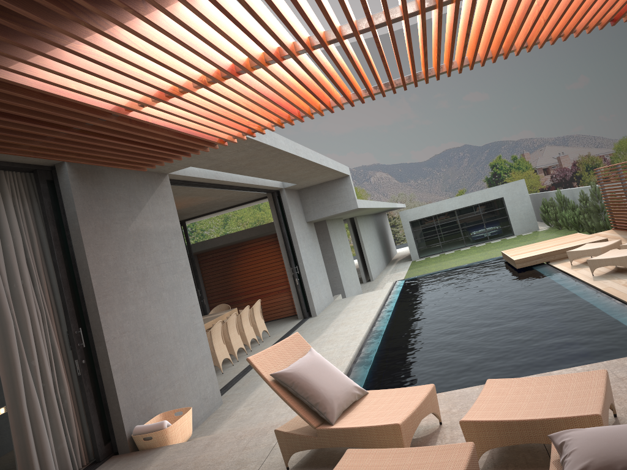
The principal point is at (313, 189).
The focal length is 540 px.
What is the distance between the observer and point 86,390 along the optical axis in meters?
5.23

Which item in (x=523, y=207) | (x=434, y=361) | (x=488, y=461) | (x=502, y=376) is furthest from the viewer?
(x=523, y=207)

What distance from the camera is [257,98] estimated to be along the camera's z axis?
4591 mm

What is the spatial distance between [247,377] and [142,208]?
3501 mm

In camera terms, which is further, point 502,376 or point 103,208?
point 103,208

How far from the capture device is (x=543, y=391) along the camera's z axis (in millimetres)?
3391

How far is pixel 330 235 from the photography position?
1760cm

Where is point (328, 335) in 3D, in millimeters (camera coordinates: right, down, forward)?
(289, 2799, 10407)

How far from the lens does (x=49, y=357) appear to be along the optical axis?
513 centimetres

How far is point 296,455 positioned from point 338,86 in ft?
9.84

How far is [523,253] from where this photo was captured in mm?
13029

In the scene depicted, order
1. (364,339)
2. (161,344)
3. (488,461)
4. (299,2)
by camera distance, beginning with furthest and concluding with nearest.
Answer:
(364,339), (161,344), (488,461), (299,2)

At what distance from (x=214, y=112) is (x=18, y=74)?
181 cm

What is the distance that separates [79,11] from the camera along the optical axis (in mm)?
2452

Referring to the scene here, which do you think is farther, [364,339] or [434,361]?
[364,339]

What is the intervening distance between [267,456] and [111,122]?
2881mm

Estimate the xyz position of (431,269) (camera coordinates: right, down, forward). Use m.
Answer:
(4.96, 3.36, 22.76)

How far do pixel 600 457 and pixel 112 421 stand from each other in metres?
4.62

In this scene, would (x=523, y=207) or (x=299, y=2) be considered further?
(x=523, y=207)

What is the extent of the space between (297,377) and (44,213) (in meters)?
3.13

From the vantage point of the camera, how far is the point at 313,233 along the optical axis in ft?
50.5

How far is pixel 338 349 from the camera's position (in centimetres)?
891

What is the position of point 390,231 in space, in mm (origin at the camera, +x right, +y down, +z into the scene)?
(5498, 3008, 38715)
